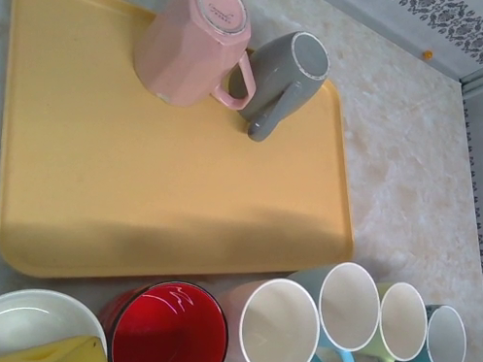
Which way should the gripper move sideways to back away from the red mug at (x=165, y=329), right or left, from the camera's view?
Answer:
Right.
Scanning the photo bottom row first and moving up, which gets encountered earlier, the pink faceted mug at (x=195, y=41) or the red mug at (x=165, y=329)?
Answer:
The red mug.
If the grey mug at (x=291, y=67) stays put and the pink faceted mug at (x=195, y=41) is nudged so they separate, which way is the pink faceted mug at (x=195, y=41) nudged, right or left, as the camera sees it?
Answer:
Left.
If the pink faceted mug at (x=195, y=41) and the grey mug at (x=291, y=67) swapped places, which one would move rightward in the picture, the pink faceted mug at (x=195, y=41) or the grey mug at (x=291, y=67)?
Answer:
The pink faceted mug.
